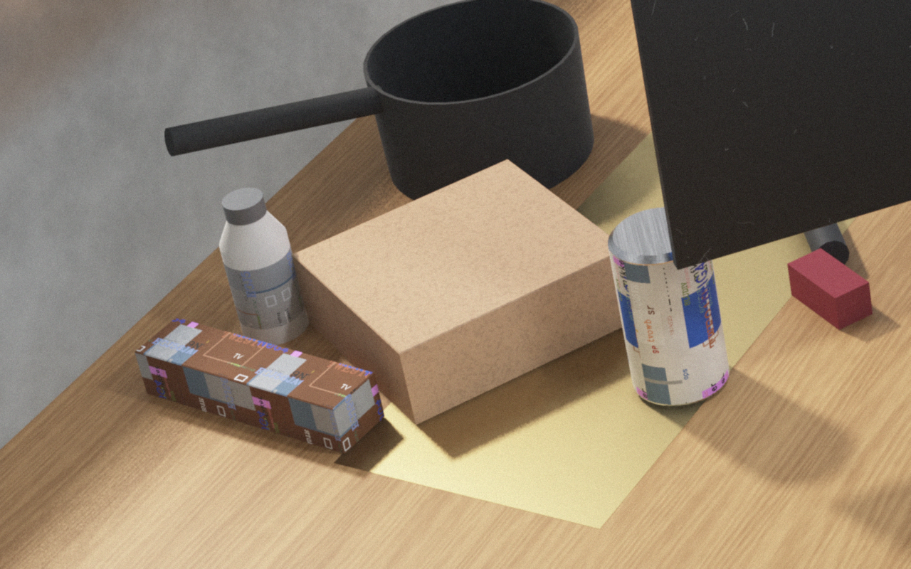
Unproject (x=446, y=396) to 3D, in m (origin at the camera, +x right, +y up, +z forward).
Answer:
(-0.006, -0.077, 1.821)

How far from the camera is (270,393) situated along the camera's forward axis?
1819mm

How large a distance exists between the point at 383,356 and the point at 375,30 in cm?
76.0

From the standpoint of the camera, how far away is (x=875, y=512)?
1.652 meters

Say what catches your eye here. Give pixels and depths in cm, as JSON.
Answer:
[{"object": "box", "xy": [261, 384], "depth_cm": 182.6}, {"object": "can", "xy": [667, 315], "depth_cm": 173.7}]

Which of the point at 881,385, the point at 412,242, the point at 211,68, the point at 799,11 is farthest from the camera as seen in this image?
the point at 211,68

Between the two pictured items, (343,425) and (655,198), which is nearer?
(343,425)

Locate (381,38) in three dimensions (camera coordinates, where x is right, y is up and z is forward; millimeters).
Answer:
(-58, 195, 2103)

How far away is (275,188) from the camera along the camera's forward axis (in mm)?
2425

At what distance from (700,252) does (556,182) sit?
14.73 inches

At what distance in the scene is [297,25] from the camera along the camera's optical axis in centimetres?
241.6

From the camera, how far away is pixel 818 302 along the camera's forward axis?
6.016 ft

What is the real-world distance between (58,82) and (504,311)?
0.521 meters

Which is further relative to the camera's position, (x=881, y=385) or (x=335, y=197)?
(x=335, y=197)

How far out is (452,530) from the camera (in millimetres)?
1715

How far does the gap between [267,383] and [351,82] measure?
0.725 metres

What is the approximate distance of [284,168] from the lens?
7.979 feet

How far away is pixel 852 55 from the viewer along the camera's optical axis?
1.646 meters
